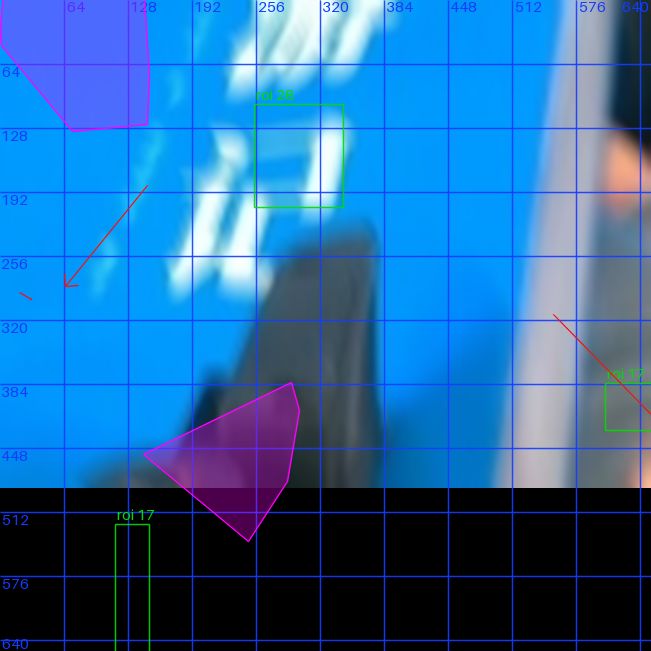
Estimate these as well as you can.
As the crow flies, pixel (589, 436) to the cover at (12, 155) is 9.8cm.
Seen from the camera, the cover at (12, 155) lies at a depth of 17.2cm.
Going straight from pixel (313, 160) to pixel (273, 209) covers 0.9cm.
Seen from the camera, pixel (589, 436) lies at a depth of 13.6cm.
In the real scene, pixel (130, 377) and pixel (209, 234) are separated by 2.7cm, point to point.
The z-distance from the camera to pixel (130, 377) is 12.6cm.
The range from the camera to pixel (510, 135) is 13.6cm.
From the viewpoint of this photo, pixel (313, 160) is 14.8cm away.
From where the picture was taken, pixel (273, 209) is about 14.5cm away.
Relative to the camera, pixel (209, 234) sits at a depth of 14.7cm.
